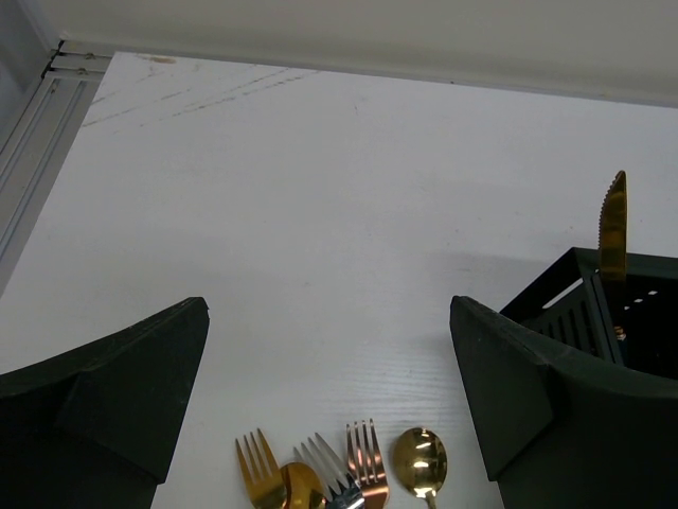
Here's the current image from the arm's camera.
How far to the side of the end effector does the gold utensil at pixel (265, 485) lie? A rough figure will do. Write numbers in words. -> Five centimetres left
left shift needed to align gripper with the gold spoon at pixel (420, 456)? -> No
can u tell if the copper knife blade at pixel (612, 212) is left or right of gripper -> Right
